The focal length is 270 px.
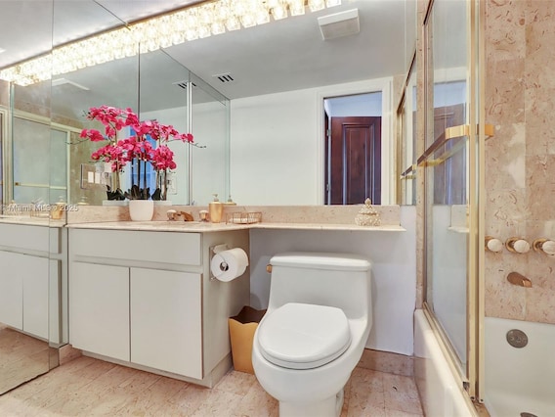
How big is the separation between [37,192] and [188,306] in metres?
1.13

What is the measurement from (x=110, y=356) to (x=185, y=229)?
825 mm

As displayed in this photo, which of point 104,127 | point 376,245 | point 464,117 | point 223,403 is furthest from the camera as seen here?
point 104,127

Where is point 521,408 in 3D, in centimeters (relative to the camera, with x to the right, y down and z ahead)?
(97, 79, 114)

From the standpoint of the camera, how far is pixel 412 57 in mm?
1486

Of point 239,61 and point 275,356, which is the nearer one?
point 275,356

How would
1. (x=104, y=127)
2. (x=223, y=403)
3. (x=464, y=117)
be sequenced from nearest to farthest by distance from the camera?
(x=464, y=117) < (x=223, y=403) < (x=104, y=127)

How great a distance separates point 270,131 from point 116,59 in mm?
1331

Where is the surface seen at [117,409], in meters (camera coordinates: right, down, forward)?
(-0.72, 0.90, 1.20)

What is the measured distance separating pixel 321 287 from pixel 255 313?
1.75 feet

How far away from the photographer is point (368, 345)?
1551 mm

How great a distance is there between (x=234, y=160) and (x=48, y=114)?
1.12 meters

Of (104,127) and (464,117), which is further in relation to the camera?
(104,127)

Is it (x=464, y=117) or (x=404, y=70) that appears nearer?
(x=464, y=117)

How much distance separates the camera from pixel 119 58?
200 cm

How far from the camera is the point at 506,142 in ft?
4.26

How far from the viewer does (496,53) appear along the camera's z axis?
131 centimetres

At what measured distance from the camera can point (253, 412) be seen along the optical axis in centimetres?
120

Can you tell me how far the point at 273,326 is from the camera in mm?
1113

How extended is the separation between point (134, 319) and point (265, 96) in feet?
4.86

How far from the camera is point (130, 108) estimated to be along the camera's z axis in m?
1.97

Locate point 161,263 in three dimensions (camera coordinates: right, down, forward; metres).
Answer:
(-0.56, 0.27, 1.31)

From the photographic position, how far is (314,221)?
164 centimetres
